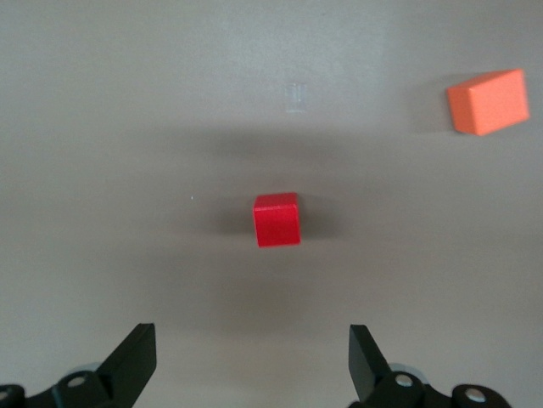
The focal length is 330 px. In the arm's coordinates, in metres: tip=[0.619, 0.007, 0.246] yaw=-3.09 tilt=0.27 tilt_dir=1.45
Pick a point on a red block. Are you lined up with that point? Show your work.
Red block: pixel (274, 210)
Spot straight below the gripper: (274, 185)
Offset right in the picture ≈ 0.001 m
Offset up in the picture ≈ -0.014 m
Picture right, in the arm's axes = (cos(yaw), sin(yaw)) = (cos(-3.09), sin(-3.09)) = (-0.999, -0.052)
Picture up, in the arm's axes = (-sin(yaw), cos(yaw)) = (0.052, -0.999)
Move = offset right * picture right + offset up * picture up = 0.001 * (-0.999, -0.052) + (-0.014) * (0.052, -0.999) = (-0.002, 0.014) m
Goal = tip + move = (0.619, 0.007) + (-0.002, 0.014) = (0.617, 0.021) m
Distance to move = sqrt((-0.002)^2 + 0.014^2) = 0.014 m
Lined up (within 0.02 m)? 0.014 < 0.02, so yes
